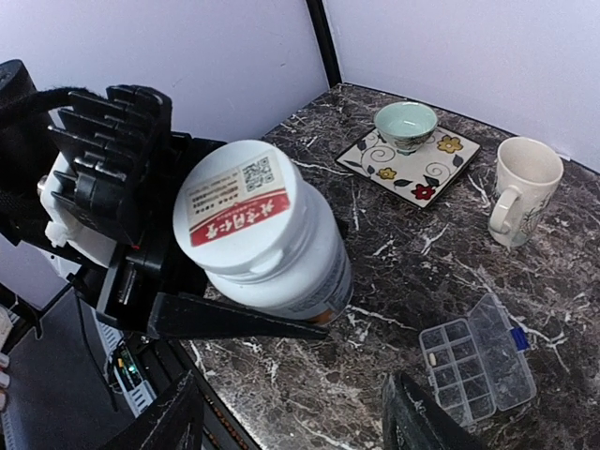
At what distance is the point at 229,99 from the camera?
2.314ft

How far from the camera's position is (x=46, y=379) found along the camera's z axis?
0.460m

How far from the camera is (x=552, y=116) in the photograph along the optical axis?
0.457 metres

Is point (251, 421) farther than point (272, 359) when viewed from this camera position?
No

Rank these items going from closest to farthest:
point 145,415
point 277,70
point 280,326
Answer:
point 145,415 → point 280,326 → point 277,70

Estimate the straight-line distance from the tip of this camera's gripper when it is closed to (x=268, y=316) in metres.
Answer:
0.039

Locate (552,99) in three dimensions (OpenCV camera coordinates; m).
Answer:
(0.495, -0.239, 0.437)

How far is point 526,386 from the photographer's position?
0.278 metres

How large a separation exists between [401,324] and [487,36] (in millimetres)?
550

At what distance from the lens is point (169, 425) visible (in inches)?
2.66

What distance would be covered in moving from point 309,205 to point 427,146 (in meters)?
0.554

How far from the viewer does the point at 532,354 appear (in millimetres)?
298

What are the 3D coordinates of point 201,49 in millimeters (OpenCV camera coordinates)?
(-194, -379, 601)

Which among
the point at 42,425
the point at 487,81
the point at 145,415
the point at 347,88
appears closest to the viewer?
the point at 145,415

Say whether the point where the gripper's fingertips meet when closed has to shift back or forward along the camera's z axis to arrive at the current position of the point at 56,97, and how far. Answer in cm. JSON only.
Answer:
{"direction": "back", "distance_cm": 3.0}

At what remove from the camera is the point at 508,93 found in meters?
0.509

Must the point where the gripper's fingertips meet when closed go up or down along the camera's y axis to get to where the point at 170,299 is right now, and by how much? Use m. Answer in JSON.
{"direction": "up", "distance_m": 0.022}

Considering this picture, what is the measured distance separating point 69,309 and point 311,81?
2.762ft

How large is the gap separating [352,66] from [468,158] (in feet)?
1.514

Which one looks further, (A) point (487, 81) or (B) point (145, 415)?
(A) point (487, 81)

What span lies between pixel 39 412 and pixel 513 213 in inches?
33.81

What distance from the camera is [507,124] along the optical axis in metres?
0.557

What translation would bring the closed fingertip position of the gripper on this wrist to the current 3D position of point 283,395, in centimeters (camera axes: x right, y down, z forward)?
(-1.0, 16.0, 27.2)

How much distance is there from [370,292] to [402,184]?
202 millimetres

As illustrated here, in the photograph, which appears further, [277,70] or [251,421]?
[277,70]

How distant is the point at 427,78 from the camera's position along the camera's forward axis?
0.647 metres

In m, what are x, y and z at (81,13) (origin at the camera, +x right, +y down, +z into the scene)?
(-0.376, -0.380, 0.402)
